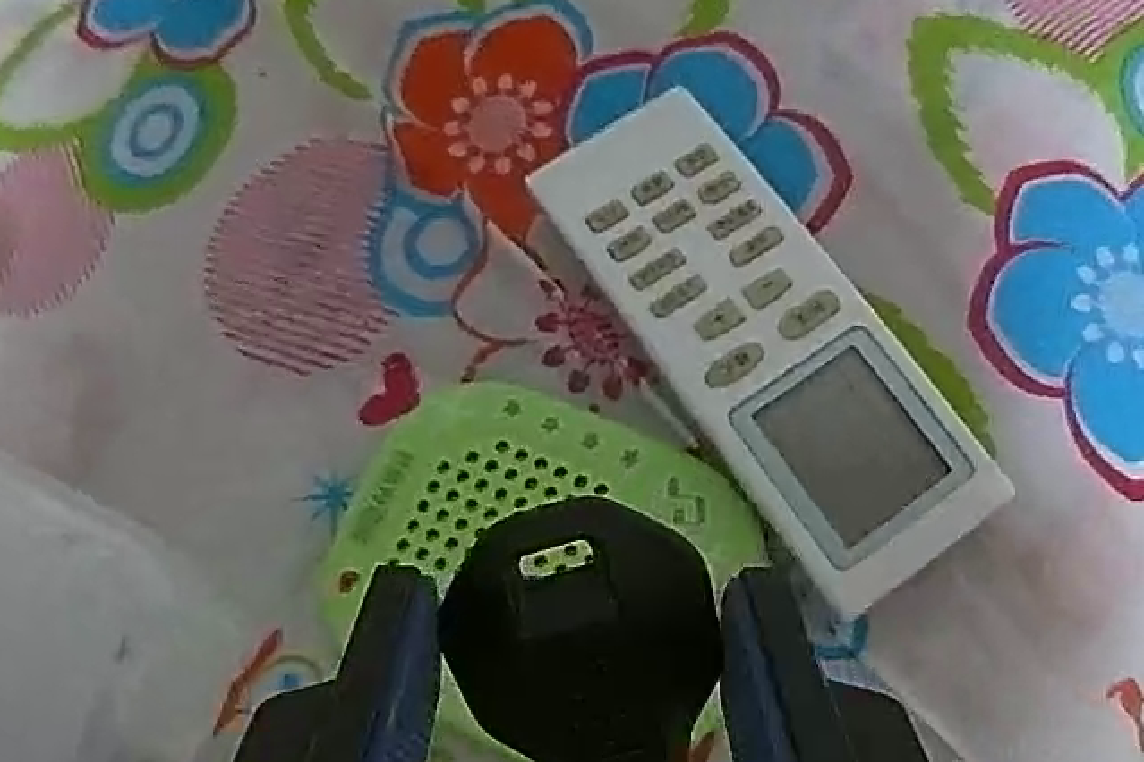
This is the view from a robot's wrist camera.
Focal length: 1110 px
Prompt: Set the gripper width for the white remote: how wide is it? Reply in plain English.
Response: That'd be about 44 millimetres.

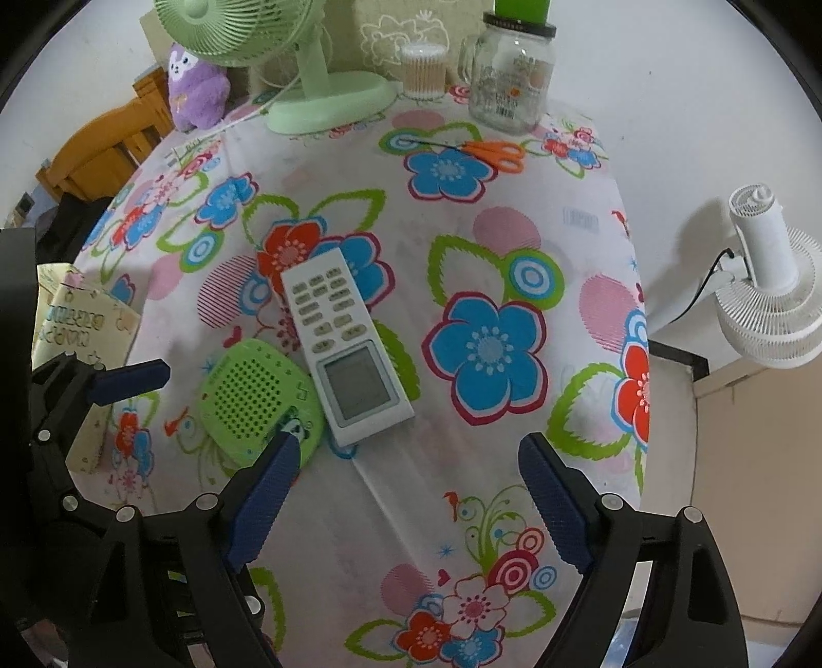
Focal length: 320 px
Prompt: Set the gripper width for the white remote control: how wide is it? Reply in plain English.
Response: That'd be about 43 millimetres.

